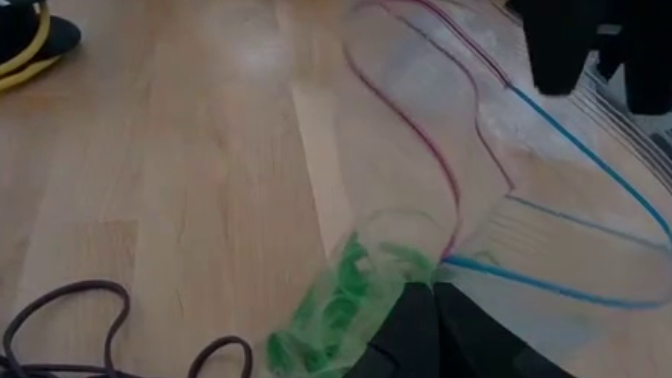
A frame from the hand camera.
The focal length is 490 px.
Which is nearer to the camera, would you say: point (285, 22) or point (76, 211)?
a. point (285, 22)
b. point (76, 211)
b

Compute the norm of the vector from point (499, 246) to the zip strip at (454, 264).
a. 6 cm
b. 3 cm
b

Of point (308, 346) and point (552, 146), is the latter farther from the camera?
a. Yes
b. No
a

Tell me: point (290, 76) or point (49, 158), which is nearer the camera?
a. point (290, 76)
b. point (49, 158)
b

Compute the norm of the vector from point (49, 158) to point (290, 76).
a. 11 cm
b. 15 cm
b

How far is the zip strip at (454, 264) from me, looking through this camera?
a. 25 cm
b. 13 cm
a

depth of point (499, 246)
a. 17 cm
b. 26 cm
b

